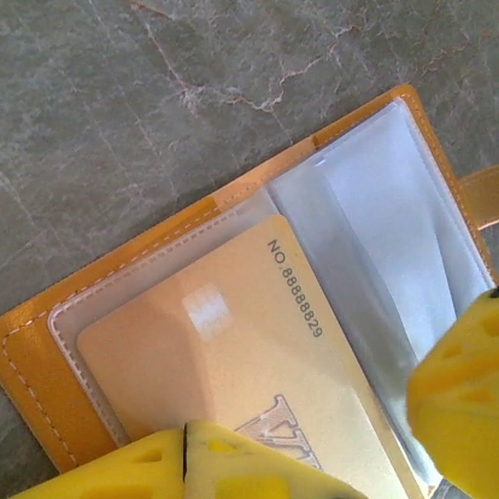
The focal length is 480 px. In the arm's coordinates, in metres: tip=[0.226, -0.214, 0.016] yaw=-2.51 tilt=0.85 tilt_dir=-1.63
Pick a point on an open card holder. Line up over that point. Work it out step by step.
Open card holder: at (30, 375)
Spot straight below the gripper: (170, 442)
Gap right in the image ≈ -0.030 m
Gap up in the image ≈ 0.015 m
Image right, in the arm's axes = (cos(yaw), sin(yaw)) = (cos(-2.51), sin(-2.51)) = (-0.807, -0.590)
Image up, in the arm's axes = (-sin(yaw), cos(yaw)) = (0.590, -0.807)
Move = gap right * image right + gap up * image up = -0.030 * (-0.807, -0.590) + 0.015 * (0.590, -0.807) = (0.033, 0.006) m
Goal = tip + move = (0.226, -0.214) + (0.033, 0.006) = (0.259, -0.208) m
Length of the move = sqrt(0.033^2 + 0.006^2) = 0.034 m
Lined up before the move (within 0.02 m)? 0.034 >= 0.02, so no
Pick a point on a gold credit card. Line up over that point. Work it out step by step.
Gold credit card: at (217, 357)
Spot straight below the gripper: (170, 442)
Gap right in the image ≈ 0.006 m
Gap up in the image ≈ 0.018 m
Image right, in the arm's axes = (cos(yaw), sin(yaw)) = (cos(-2.51), sin(-2.51)) = (-0.807, -0.590)
Image up, in the arm's axes = (-sin(yaw), cos(yaw)) = (0.590, -0.807)
Move = gap right * image right + gap up * image up = 0.006 * (-0.807, -0.590) + 0.018 * (0.590, -0.807) = (0.006, -0.018) m
Goal = tip + move = (0.226, -0.214) + (0.006, -0.018) = (0.232, -0.232) m
Length of the move = sqrt(0.006^2 + (-0.018)^2) = 0.019 m
Lined up before the move (within 0.02 m)? 0.019 < 0.02, so yes
